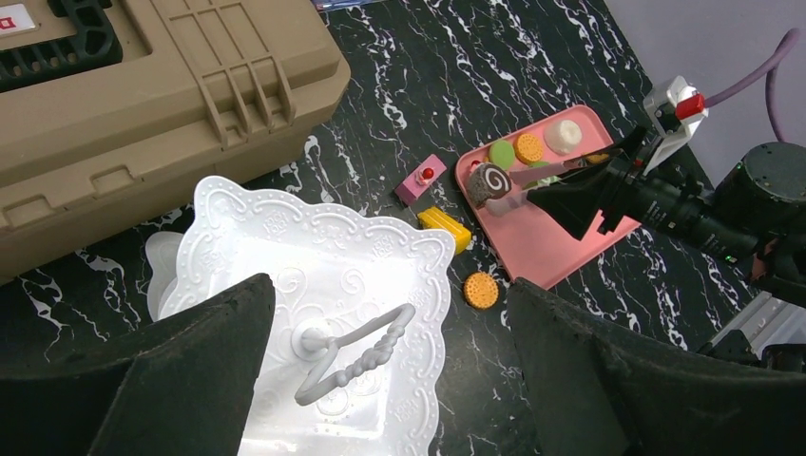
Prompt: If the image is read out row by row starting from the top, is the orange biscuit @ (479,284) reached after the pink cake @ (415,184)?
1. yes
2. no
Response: 1

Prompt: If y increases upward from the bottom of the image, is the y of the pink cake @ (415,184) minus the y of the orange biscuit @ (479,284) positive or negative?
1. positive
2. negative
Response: 1

